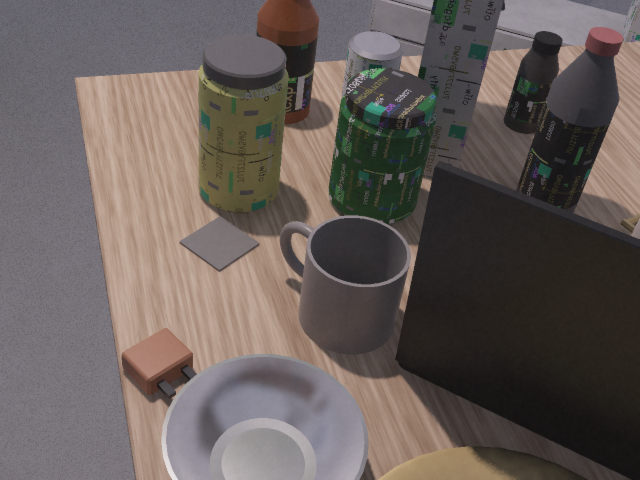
[INFO] the charger at (158, 362) distance to camera (metres): 0.615
[INFO] line length the bottle at (533, 83) to the charger at (158, 362) (metres): 0.525
[INFO] depth at the mug at (352, 260) (metres): 0.705
[INFO] spatial distance the jar at (382, 144) to the mug at (352, 260) (metres): 0.107
[INFO] camera range to the bottle at (533, 83) (metres): 0.895
[INFO] camera proximity the surface at (285, 136) vs the jar at (382, 144): jar at (382, 144)
